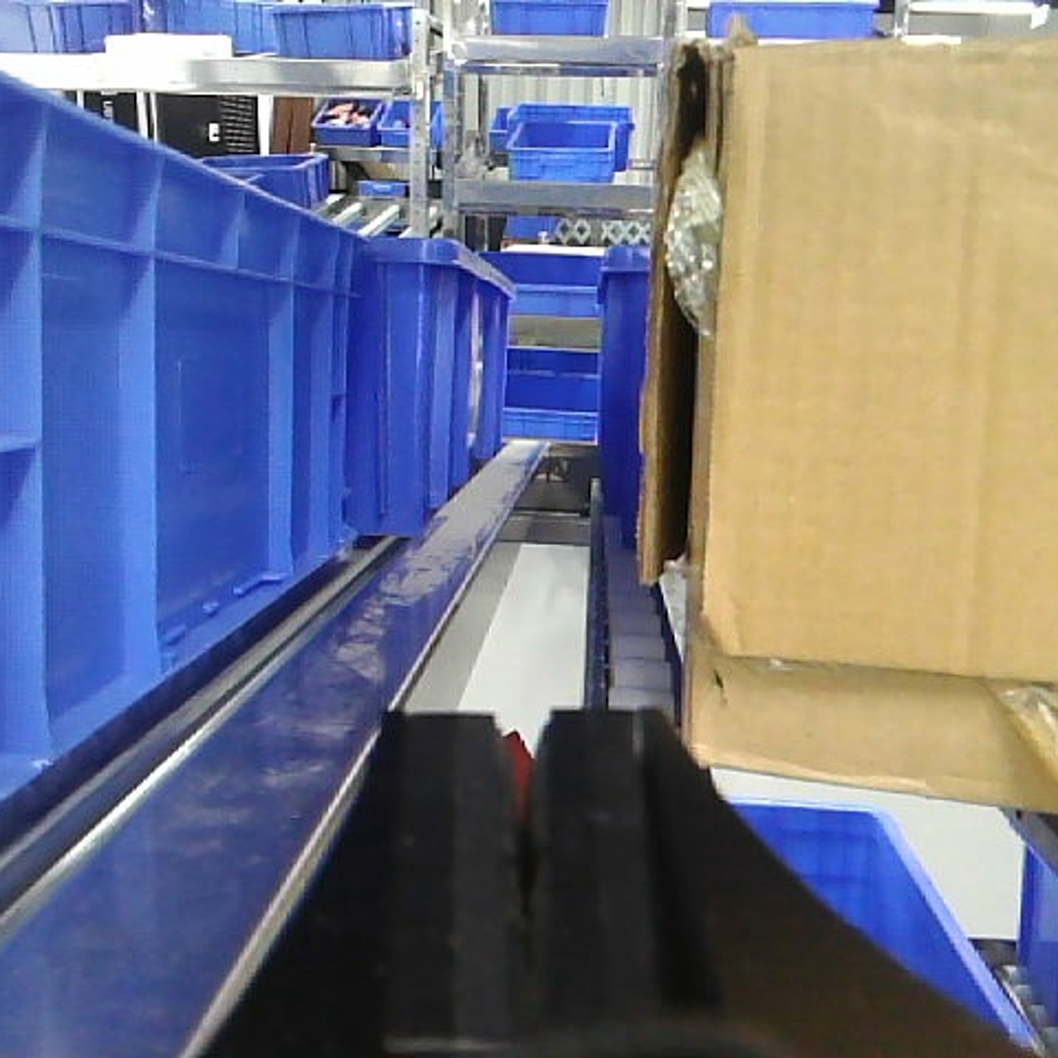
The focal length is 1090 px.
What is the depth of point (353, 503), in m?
0.601
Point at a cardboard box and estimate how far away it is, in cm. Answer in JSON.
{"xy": [962, 353], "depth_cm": 26.7}
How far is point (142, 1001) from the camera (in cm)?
22.8
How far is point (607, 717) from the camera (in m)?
0.108
